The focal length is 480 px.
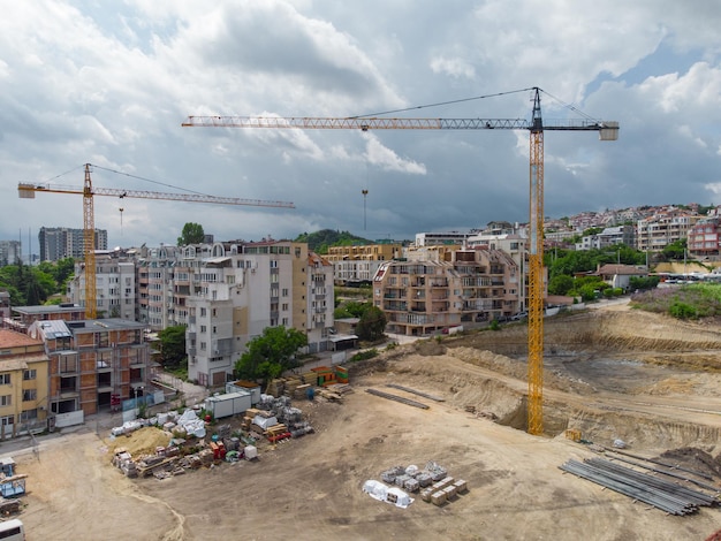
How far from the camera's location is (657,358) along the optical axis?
220 ft

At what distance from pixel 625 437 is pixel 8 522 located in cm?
4102

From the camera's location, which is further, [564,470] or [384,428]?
[384,428]

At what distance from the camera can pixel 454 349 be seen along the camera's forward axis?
208 feet

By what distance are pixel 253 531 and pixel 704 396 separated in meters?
44.0

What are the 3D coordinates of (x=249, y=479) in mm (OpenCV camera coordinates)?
(-6939, 13051, 30203)

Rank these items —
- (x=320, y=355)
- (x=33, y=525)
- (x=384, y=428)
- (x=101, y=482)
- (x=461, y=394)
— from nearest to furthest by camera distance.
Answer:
(x=33, y=525) → (x=101, y=482) → (x=384, y=428) → (x=461, y=394) → (x=320, y=355)

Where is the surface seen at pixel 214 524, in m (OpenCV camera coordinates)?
(-7.53, 13.13, 25.02)

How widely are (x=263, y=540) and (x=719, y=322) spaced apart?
79844 mm

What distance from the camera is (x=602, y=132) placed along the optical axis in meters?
55.4

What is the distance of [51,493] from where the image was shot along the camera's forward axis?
28.3m

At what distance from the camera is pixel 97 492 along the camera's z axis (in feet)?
93.7

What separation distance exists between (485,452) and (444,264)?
46814mm

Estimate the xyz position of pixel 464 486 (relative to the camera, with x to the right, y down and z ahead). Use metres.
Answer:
(6.00, 12.44, 27.86)

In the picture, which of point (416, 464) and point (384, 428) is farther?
point (384, 428)

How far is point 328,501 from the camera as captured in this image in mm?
27078

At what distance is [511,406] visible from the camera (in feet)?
148

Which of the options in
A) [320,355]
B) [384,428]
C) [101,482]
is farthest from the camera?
[320,355]

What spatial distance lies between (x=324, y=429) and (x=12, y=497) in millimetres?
20184

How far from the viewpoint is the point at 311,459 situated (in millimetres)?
32875

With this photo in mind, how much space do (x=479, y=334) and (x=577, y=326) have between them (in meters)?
18.8

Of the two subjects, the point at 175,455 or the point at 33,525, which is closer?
the point at 33,525

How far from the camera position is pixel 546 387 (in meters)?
49.4
